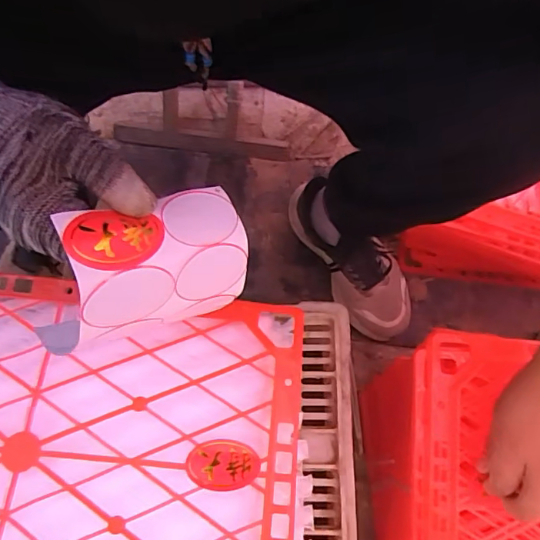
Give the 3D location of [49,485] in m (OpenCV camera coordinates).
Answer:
(-0.164, 0.160, 0.360)

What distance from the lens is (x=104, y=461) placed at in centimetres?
36.7

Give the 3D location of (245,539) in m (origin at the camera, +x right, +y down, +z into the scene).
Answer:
(-0.018, 0.193, 0.347)

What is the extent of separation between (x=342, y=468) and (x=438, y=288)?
1.417 feet

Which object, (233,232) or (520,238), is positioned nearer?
(233,232)

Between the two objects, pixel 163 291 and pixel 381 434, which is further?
pixel 381 434

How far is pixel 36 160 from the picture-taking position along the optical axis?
259 millimetres

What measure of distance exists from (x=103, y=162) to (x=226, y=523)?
0.264 metres

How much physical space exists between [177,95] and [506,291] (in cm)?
66.1

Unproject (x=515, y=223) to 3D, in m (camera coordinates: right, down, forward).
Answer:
(0.320, -0.061, 0.634)

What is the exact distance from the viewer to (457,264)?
79.3 centimetres

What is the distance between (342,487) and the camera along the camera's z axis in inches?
18.92

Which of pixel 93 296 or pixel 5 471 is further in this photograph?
pixel 5 471

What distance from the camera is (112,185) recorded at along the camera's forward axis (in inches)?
10.65

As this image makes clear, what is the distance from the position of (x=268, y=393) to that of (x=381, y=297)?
1.304 ft

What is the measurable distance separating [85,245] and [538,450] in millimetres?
382

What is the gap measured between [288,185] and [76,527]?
24.92 inches

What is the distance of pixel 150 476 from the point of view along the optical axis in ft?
1.194

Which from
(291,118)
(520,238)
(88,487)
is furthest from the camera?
(291,118)

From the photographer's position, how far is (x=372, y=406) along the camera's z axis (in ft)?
2.295

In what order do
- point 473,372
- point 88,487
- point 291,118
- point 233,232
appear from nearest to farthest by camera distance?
1. point 233,232
2. point 88,487
3. point 473,372
4. point 291,118

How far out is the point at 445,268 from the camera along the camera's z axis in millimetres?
815

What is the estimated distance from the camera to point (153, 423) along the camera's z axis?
37.8 centimetres
